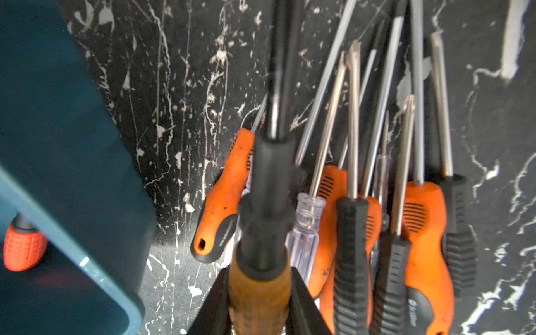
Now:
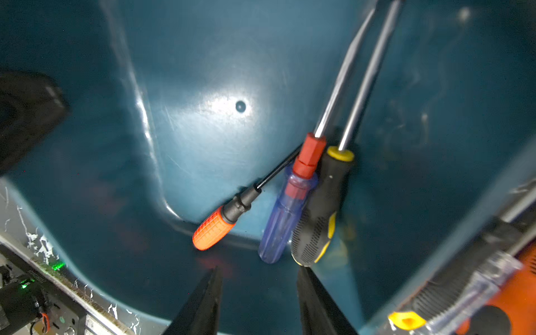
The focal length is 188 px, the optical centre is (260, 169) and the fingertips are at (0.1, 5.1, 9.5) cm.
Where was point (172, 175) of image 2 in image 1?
out of view
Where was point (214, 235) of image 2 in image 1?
[18, 252]
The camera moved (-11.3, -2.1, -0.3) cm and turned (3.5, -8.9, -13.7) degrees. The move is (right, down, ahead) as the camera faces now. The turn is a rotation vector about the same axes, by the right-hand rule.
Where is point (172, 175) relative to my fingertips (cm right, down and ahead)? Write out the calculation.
In image 1: out of view, so can't triangulate
Depth ≈ 13.9 cm
Right of the camera = (x − centre x) × depth ÷ focal length = (172 − 260) × 13.9 ÷ 188 = -6.5 cm
Down from the camera = (y − centre y) × depth ÷ focal length = (175 − 169) × 13.9 ÷ 188 = 0.4 cm
From the fingertips = (right, down, depth) − fingertips = (-6.5, 0.4, 13.9) − (0.1, 5.1, 9.5) = (-6.6, -4.7, 4.4) cm
Would closing now pinch that exact spot? no
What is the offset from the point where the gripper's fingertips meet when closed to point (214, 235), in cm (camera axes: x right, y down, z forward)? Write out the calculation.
In image 1: (18, 252)
Lens distortion: small
Corrected for the turn = (18, 252) rotated by (-3.5, 8.9, 13.7) degrees = (69, 203)
Parallax in x = 69 − 214 = -145 px
Pixels from centre = 69 − 260 = -191 px
Depth = (focal length × move right − pixels from centre × move ahead) ÷ parallax = (188 × (-11.3) − (-191) × (-0.3)) ÷ (-145) = (-2124.4 − 57.3) ÷ (-145) = -2181.7 ÷ (-145) = 15.0 cm
Right of the camera ≈ -3.7 cm
Down from the camera ≈ 4.9 cm
From the fingertips = (right, down, depth) − fingertips = (-3.7, 4.9, 15.0) − (0.1, 5.1, 9.5) = (-3.8, -0.2, 5.5) cm
Would closing now pinch that exact spot? no
